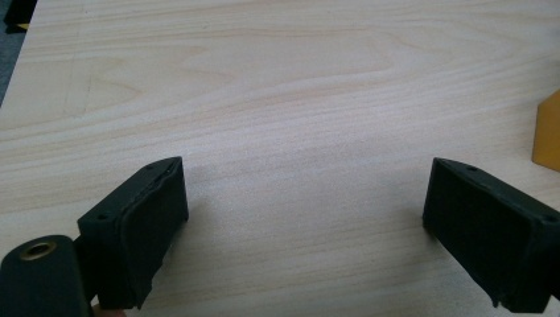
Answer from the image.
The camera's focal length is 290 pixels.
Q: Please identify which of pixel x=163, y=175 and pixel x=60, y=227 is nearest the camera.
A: pixel x=163, y=175
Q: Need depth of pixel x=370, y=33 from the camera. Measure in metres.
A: roughly 0.146 m
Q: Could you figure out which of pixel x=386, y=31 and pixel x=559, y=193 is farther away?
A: pixel x=386, y=31
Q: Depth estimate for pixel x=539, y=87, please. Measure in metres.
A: roughly 0.128 m
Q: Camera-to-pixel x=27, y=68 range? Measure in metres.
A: roughly 0.140 m
